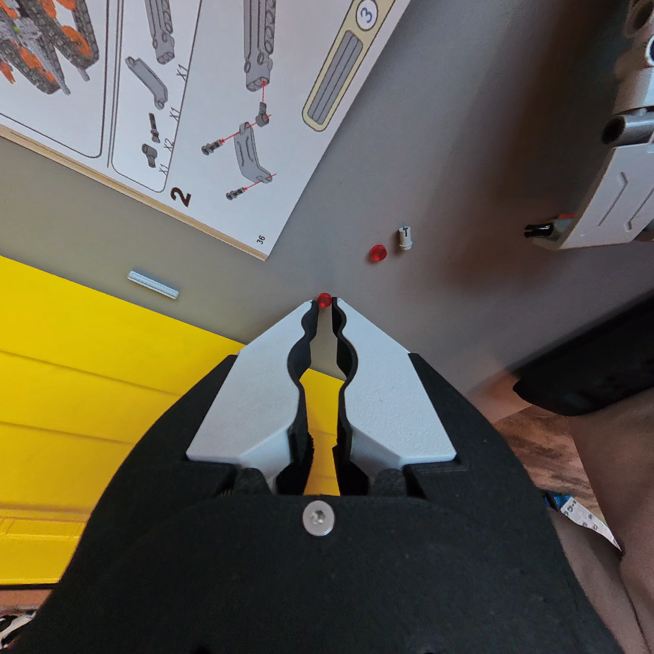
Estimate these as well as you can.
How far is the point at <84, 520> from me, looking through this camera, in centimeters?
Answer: 8.6 cm
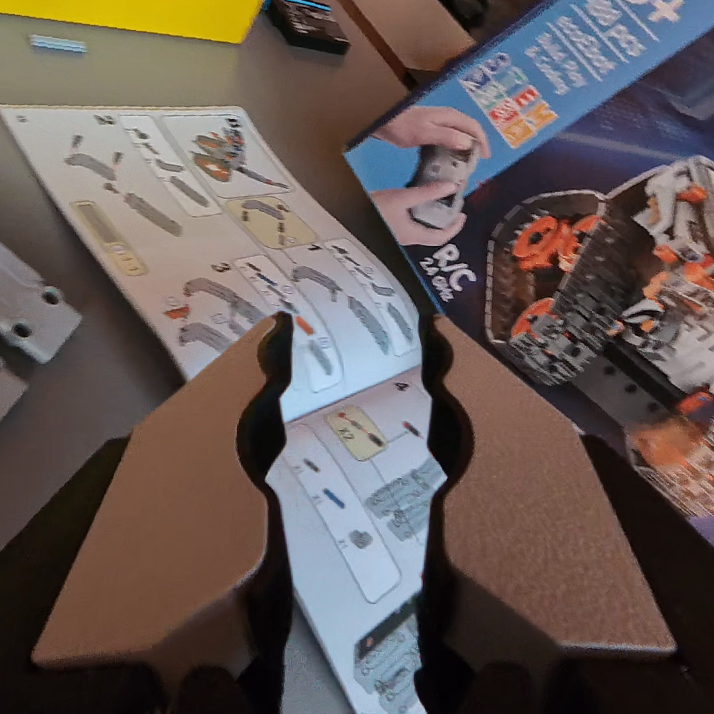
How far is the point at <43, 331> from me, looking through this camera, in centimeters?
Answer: 19.1 cm
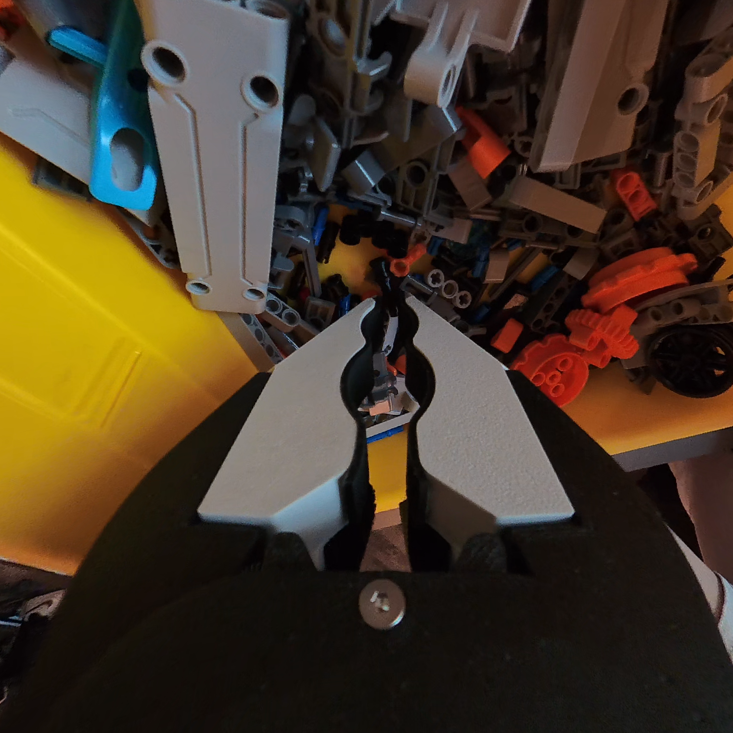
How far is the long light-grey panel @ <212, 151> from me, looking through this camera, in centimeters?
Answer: 8.1 cm
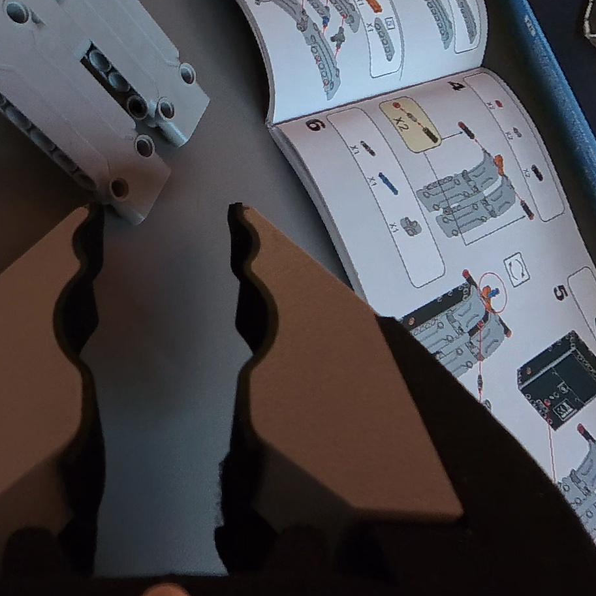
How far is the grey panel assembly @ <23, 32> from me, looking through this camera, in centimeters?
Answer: 11.2 cm
